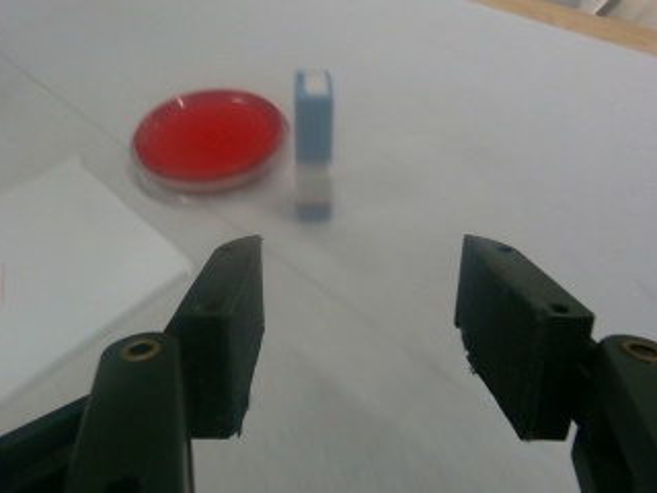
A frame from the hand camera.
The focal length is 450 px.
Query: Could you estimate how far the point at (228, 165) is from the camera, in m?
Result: Roughly 0.212 meters.
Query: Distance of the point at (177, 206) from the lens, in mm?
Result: Roughly 212 millimeters.
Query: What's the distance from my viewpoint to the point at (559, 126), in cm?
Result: Roughly 25.4 centimeters.
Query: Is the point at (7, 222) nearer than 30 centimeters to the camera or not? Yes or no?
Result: Yes.
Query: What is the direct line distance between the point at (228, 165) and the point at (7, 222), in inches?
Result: Roughly 4.2 inches.
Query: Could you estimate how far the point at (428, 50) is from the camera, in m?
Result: Roughly 0.315 meters.
